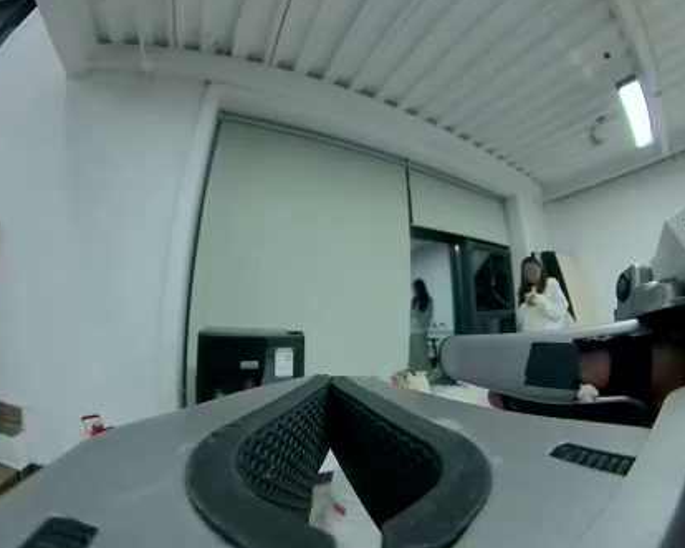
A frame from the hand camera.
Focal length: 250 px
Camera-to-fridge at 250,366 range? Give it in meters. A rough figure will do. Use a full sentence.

As far as I can tell, the fridge at 250,366 is 0.8m from the camera.

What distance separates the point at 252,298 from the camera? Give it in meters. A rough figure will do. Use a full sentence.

Along the camera's viewing axis, the point at 252,298 is 1.6m out.

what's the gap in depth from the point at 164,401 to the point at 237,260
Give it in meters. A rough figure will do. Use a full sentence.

The distance from the camera to the point at 237,260 minus the distance to the point at 164,401 comes out to 0.5m.

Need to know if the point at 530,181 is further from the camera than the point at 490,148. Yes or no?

yes

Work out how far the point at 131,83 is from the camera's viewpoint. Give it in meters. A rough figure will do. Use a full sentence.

The range from the camera to the point at 131,83 is 1.1m.

